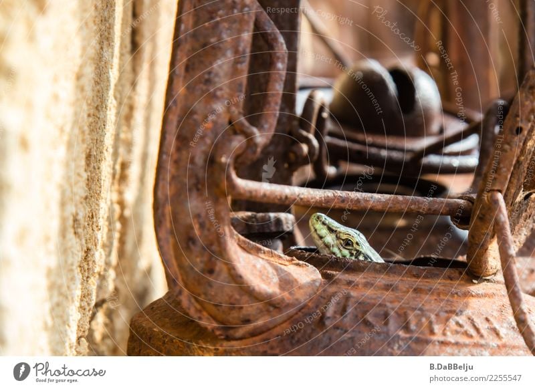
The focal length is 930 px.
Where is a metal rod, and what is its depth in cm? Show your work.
Location: (344, 198)
Edge pixels: (229, 188), (470, 210)
Size in pixels = sqrt((470 - 229)^2 + (210 - 188)^2) = 242 px
Actual size: about 6.0 cm
Distance = focal length * actual size / size in pixels = 930 * 6.0 / 242 = 23.1 cm
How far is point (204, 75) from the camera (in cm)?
20.6
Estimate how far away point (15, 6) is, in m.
0.191
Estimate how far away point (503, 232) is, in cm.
21.8
